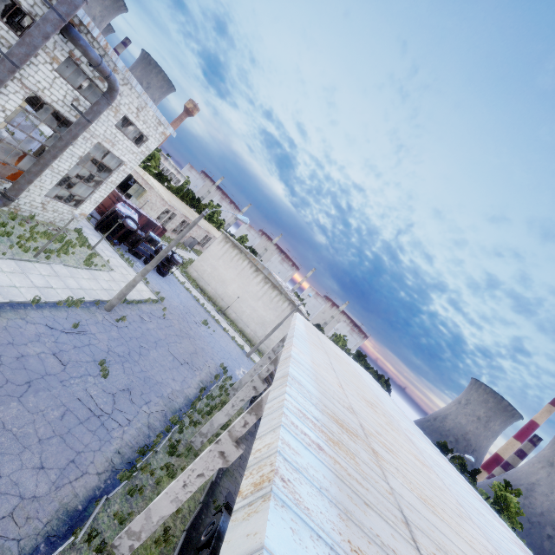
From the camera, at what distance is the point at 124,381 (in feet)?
45.2

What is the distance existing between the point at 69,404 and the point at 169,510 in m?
5.80

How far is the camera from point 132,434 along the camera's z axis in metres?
11.9

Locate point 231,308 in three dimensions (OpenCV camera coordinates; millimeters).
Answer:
(-6291, 4254, 38344)

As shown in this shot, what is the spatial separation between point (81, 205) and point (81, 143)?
17.7 feet

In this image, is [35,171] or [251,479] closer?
[251,479]

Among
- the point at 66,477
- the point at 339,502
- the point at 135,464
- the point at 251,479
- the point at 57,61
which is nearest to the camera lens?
the point at 251,479

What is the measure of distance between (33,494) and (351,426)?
9522 millimetres

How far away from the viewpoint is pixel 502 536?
18.3 ft

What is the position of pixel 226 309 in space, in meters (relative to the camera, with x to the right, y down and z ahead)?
(-6.86, 4.28, 37.50)

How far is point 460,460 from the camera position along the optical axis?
33.0 metres

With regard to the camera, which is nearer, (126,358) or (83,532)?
(83,532)

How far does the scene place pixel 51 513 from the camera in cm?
779

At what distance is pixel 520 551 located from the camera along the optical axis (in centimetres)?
562

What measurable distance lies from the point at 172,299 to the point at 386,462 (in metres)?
26.4

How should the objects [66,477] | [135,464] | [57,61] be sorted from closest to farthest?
1. [66,477]
2. [135,464]
3. [57,61]

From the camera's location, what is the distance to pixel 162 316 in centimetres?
2294

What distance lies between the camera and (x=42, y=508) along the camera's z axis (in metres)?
7.75

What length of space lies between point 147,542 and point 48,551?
10.1 feet

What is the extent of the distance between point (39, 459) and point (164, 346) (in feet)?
36.1

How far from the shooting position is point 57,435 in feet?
31.2

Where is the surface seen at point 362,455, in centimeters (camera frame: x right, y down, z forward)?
(111, 231, 359)

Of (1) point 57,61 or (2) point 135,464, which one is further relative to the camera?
(1) point 57,61
